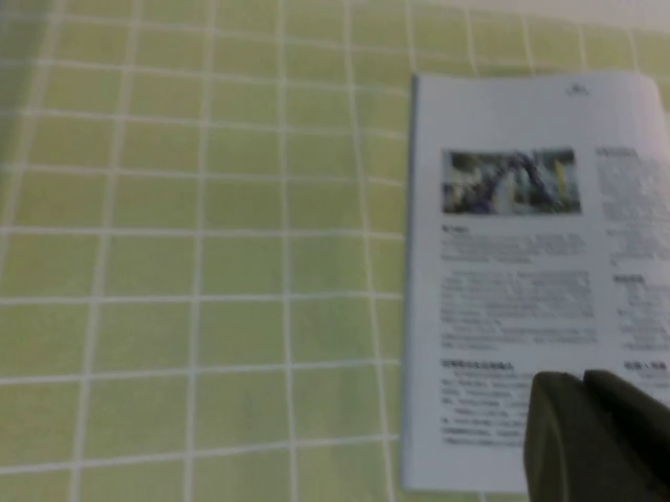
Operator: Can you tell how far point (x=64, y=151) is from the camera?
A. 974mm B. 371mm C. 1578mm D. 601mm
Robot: B
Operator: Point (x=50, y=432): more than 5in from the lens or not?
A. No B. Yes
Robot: B
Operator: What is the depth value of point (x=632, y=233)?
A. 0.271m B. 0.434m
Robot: B
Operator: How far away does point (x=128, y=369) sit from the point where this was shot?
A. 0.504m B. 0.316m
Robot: B
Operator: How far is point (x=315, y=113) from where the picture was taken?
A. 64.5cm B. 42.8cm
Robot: B
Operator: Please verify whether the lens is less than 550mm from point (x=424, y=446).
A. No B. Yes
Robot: B
